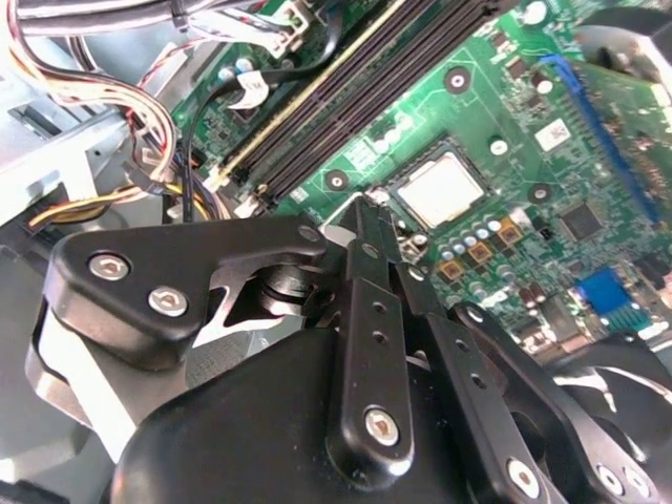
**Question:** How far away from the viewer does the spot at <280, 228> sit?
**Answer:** About 110 millimetres.

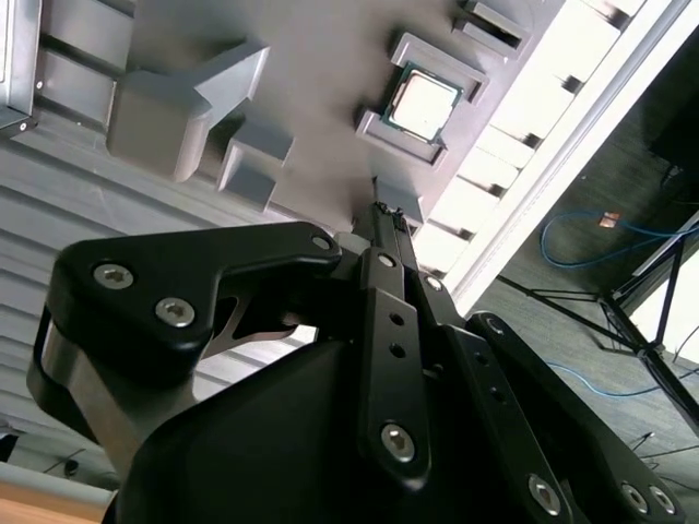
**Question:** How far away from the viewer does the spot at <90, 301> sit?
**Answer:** About 68 millimetres.

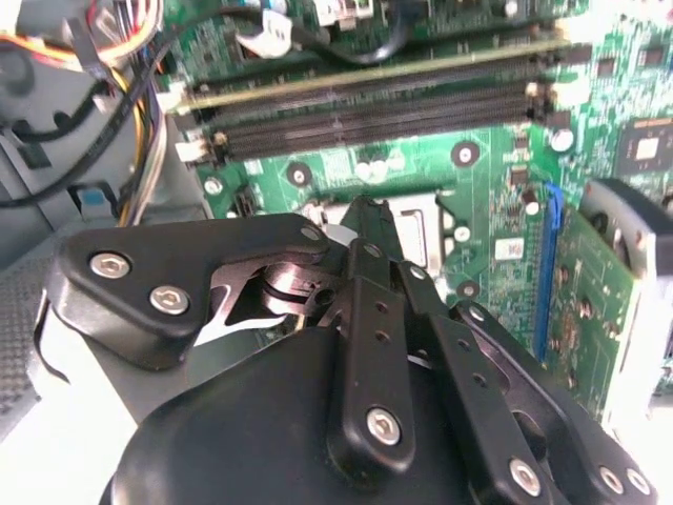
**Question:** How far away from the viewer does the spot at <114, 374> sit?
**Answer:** About 67 millimetres.

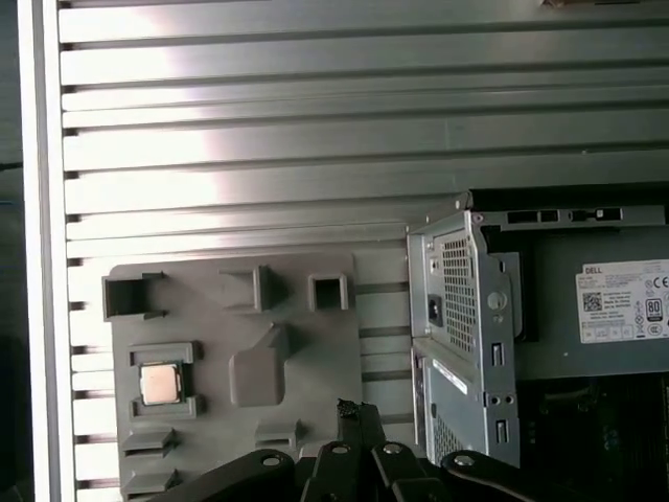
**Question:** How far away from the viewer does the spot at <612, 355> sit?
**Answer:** About 222 millimetres.

